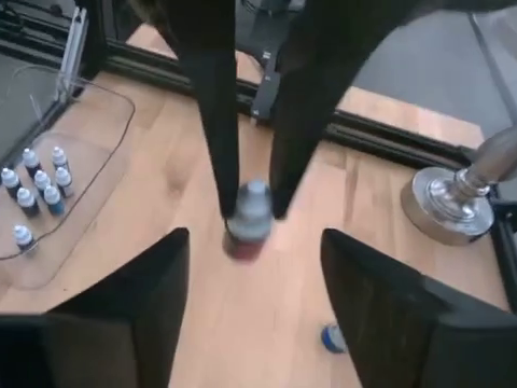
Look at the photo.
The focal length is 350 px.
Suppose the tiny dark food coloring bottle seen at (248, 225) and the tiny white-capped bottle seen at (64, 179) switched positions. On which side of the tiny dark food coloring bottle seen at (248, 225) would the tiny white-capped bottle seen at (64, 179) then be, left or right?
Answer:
right
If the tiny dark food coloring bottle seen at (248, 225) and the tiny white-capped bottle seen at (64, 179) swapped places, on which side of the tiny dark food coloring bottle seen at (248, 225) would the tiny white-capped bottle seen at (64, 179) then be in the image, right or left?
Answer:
right
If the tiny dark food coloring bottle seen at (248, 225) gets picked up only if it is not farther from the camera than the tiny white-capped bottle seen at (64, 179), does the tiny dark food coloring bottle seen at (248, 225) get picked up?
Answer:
yes
